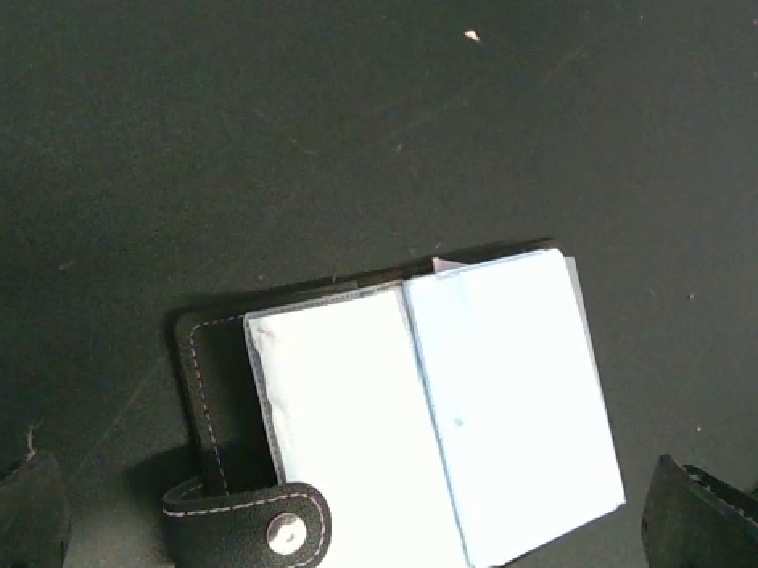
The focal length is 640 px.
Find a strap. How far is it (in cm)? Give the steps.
Position in the image: (256, 538)
Endpoints: (166, 535), (330, 535)
Apparent span = 330 - 166 = 164 px
Real span ≈ 3.8 cm
Distance = focal length · real span / apparent span = 640 · 3.8 / 164 = 14.8 cm
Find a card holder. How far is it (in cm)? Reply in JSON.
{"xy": [216, 515], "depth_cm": 14.4}
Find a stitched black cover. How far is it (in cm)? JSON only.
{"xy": [216, 378], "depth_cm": 17.0}
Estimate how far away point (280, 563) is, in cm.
14.6
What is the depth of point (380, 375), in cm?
18.7
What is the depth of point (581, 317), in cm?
23.2
